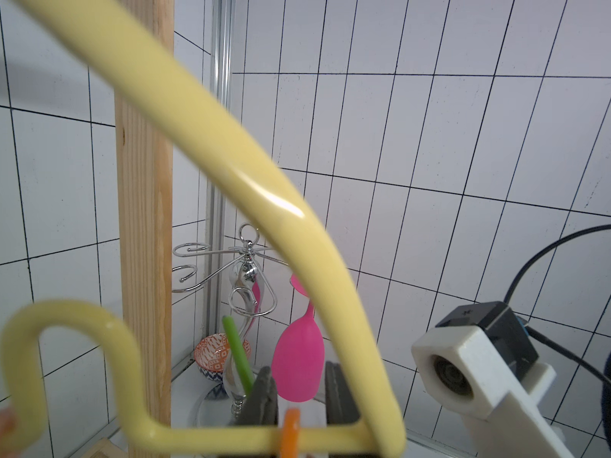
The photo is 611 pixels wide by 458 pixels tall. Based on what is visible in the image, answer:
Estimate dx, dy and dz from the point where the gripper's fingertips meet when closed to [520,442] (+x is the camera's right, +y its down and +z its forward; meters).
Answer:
(0.087, 0.027, 0.008)

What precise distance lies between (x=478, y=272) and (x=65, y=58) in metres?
0.654

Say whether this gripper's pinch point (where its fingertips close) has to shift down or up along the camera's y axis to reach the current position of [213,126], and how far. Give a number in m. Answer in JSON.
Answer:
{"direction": "up", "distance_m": 0.064}

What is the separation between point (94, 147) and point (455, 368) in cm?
44.3

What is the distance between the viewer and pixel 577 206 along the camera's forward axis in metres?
0.401

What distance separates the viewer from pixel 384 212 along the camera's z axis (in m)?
0.485

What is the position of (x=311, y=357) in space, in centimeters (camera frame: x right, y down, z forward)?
(0.8, 17.2, 36.7)

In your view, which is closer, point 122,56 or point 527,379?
point 122,56

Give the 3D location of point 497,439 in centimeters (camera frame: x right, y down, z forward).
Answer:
(8.0, 8.2, 11.0)

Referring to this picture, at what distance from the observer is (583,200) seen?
39.7cm

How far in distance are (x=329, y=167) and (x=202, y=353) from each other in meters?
0.431

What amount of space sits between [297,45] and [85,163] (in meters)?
0.394

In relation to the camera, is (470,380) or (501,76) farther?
(501,76)

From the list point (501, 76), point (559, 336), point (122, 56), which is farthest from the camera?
point (559, 336)

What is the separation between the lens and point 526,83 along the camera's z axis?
1.292ft

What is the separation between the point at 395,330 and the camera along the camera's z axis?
51.9cm

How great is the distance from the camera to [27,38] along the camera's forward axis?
0.844 feet

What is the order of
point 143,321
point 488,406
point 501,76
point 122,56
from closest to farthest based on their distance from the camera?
point 122,56, point 488,406, point 143,321, point 501,76

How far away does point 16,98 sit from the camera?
25.7 cm

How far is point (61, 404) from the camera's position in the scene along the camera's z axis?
35.1 cm

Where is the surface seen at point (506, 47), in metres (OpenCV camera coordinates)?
(0.297, -0.252, 0.393)

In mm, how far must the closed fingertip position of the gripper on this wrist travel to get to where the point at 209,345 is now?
505

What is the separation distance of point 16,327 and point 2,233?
1.037 ft

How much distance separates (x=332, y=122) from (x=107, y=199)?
1.274 feet

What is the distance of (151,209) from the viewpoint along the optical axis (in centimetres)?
20.2

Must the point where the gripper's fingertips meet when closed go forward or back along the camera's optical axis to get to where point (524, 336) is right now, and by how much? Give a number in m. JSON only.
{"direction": "forward", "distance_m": 0.027}

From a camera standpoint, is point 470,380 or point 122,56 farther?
point 470,380
